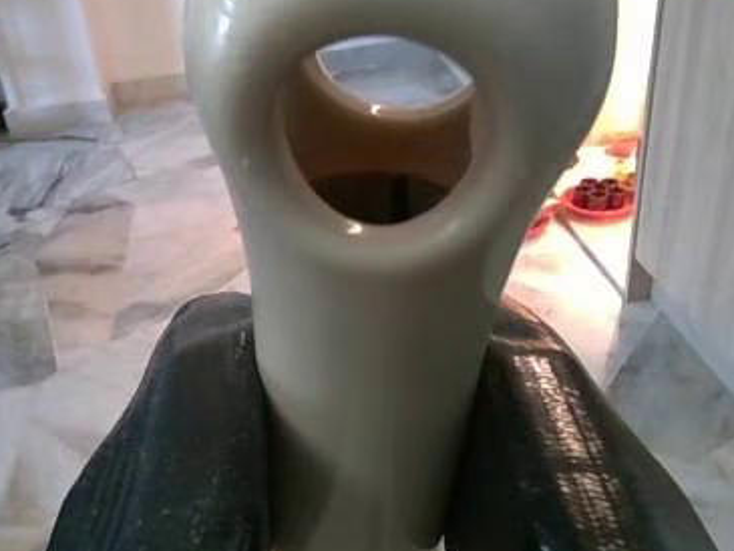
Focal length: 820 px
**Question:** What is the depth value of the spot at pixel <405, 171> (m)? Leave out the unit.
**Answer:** 0.07

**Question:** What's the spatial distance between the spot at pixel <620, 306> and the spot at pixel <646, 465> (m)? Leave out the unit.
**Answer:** 1.39

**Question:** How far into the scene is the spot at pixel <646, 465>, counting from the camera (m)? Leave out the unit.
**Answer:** 0.07

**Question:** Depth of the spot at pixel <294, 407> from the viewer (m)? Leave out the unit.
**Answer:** 0.07

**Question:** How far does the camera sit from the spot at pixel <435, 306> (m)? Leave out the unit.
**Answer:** 0.06

